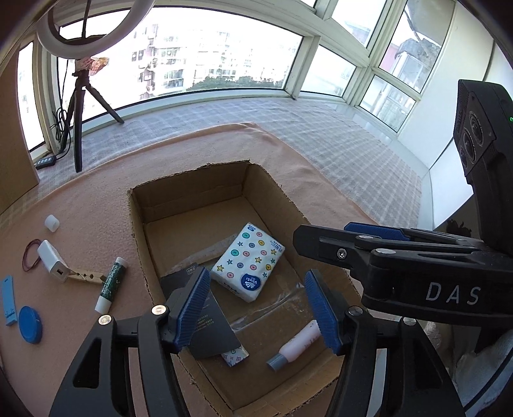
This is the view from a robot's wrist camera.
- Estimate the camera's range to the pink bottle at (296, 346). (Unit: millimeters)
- About 164 mm
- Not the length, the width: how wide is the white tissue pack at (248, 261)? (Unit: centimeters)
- About 5.3 cm
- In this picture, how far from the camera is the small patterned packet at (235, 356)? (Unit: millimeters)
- About 151 mm
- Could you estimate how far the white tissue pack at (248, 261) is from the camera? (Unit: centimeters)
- About 20.3 cm
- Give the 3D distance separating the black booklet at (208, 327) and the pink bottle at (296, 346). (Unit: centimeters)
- About 8.8 cm
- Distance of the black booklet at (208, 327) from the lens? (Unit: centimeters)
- About 16.4 cm
